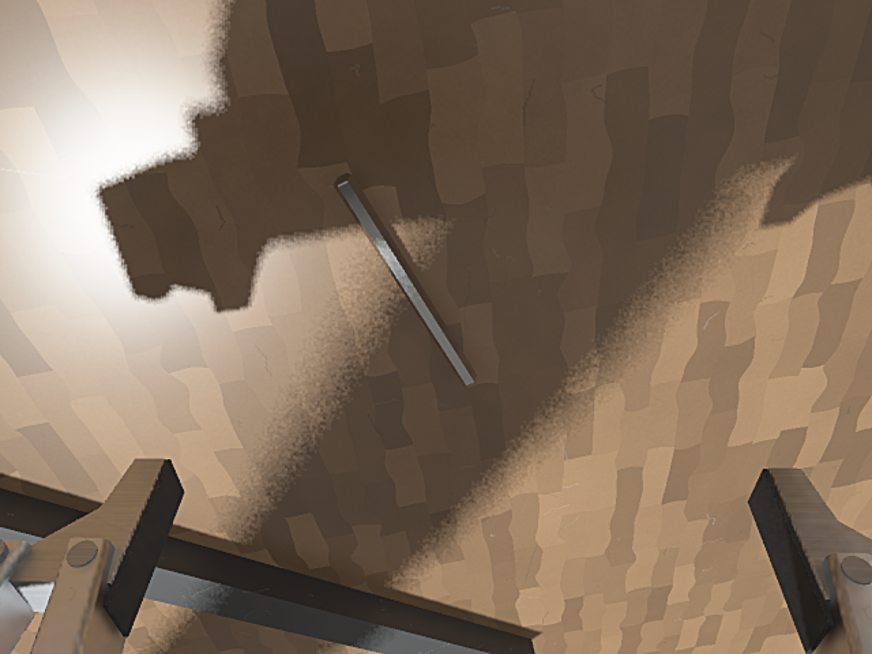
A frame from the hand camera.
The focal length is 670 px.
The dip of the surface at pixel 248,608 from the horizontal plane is 0 degrees.
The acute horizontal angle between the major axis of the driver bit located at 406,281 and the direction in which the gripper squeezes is 66 degrees.
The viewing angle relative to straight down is 40 degrees.
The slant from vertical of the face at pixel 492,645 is 0 degrees.
